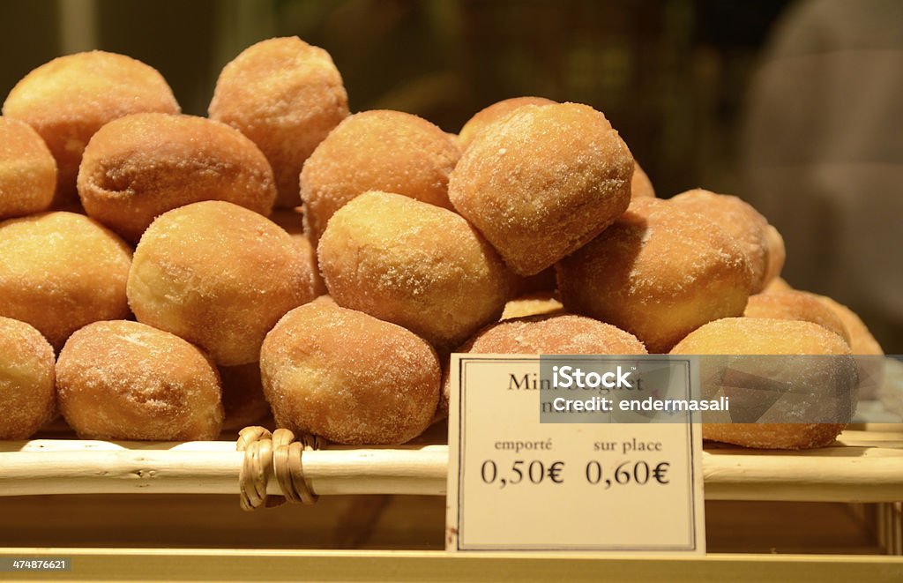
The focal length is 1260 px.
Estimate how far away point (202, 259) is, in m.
0.388
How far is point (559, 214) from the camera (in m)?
0.375
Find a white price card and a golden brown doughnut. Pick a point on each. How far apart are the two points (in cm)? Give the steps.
White price card: at (574, 455), depth ≈ 34.5 cm
Golden brown doughnut: at (167, 169), depth ≈ 40.9 cm
Difference in the image plane ≈ 15.1 cm
Depth difference = 40.9 - 34.5 = 6.4 cm
Distance = √(difference in the image plane² + depth difference²) = √(15.1² + 6.4²) = 16.4 cm
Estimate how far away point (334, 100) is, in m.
0.449
